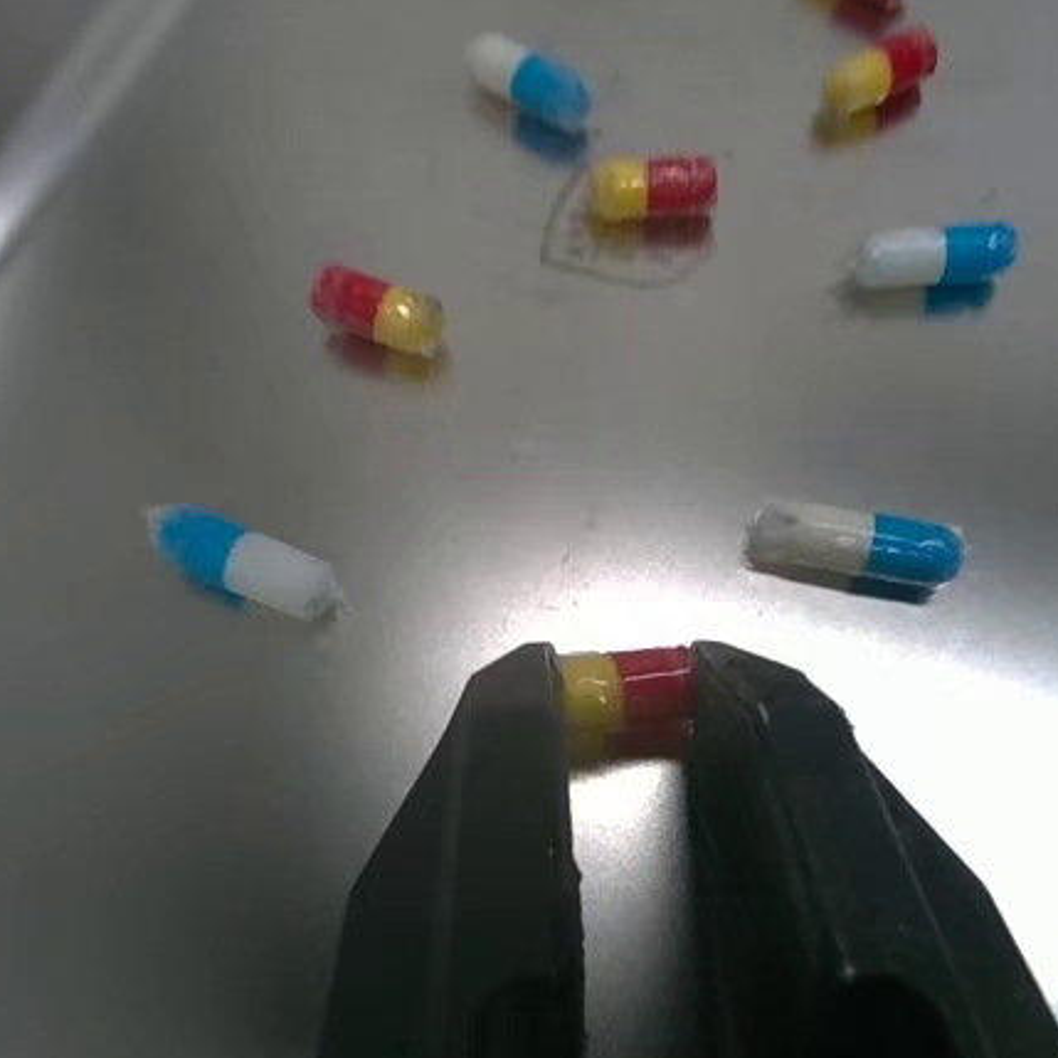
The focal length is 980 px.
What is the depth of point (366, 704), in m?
0.109
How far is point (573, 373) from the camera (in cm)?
12.7
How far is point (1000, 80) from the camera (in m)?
0.147
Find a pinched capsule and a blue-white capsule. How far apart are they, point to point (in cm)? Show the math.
Pinched capsule: at (405, 321), depth ≈ 12.6 cm
Blue-white capsule: at (526, 77), depth ≈ 14.3 cm
Gap in the image plane ≈ 4.3 cm
Depth gap = 14.3 − 12.6 = 1.7 cm
Distance = √(gap in the image plane² + depth gap²) = √(4.3² + 1.7²) = 4.6 cm
